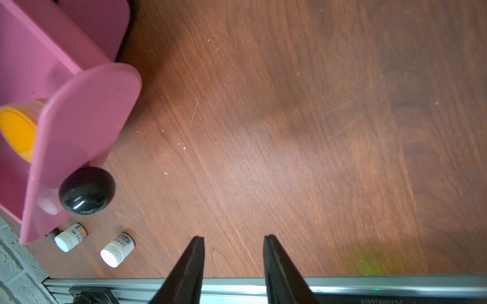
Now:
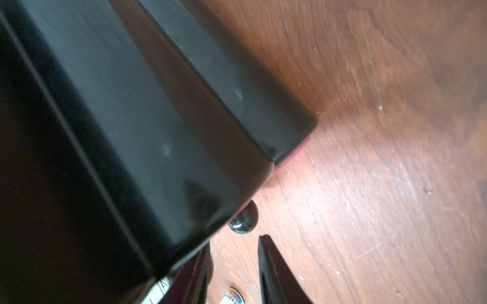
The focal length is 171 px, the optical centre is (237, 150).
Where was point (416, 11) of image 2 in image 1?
out of view
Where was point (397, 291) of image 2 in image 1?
[212, 142]
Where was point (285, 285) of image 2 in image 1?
on the gripper
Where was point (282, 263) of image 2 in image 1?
on the gripper
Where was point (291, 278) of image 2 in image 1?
on the gripper
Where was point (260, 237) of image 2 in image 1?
on the gripper
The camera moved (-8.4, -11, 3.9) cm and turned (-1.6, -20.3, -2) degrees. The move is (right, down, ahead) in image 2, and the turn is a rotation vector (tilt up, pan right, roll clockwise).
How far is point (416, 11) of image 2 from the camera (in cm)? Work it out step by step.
Match in image 1: out of view, so can't triangulate
Depth by eye: about 7.7 cm
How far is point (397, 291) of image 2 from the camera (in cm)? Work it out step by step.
Match in image 1: (212, 142)
Lens distortion: small, but non-square pixels can throw off triangulation
Depth by eye: about 12.7 cm
